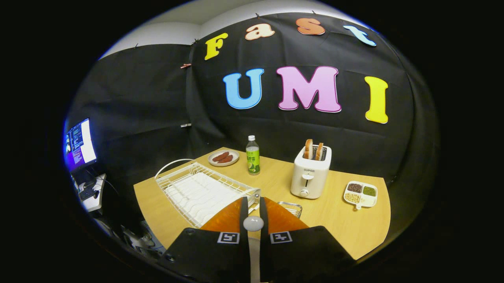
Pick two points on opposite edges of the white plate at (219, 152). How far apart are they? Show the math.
Real size ≈ 19.3 cm
Edges: (208, 160), (239, 155)
Apparent size = √((239 - 208)² + (160 - 155)²) = 31 px
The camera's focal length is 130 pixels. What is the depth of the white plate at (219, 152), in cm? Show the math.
Distance from the camera = focal length · real size / apparent size = 130 · 19.3 / 31 = 80.9 cm
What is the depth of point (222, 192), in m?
0.473
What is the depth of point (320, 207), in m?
0.360
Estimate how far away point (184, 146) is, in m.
1.018
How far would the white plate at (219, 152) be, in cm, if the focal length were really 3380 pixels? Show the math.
Distance from the camera = focal length · real size / apparent size = 3380 · 19.3 / 31 = 2104.3 cm
